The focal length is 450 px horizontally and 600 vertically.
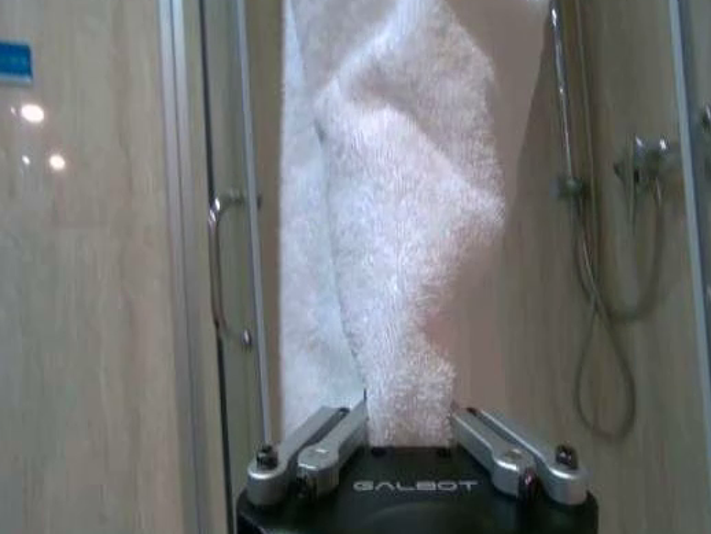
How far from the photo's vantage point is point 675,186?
0.811m

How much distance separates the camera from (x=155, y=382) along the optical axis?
934mm

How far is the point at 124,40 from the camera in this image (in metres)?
0.944

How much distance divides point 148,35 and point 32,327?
19.33 inches

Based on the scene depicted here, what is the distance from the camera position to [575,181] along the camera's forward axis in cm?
97.8

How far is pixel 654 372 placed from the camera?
87.2 centimetres

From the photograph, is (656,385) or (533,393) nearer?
(656,385)

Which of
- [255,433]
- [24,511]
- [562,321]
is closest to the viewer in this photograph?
[255,433]

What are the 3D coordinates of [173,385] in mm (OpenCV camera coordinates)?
(-370, 180, 939)

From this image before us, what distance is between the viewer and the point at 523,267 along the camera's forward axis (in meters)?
1.156

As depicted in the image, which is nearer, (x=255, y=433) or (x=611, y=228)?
(x=255, y=433)

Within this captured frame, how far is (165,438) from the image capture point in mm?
934

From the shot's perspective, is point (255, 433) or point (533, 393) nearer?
point (255, 433)

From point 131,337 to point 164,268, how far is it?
0.119 meters

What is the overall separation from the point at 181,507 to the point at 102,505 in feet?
0.465

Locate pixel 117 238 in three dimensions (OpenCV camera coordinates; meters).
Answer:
(-0.475, -0.044, 0.919)

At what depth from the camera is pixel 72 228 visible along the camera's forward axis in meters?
0.889

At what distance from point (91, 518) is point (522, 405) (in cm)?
98.7

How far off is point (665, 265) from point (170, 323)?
0.996 m

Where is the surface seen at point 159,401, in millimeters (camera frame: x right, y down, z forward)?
(-395, 204, 934)

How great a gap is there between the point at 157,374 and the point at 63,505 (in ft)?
0.749

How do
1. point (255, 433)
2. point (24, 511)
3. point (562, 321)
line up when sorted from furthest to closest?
point (562, 321), point (24, 511), point (255, 433)

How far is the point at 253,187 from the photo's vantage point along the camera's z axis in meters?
0.577
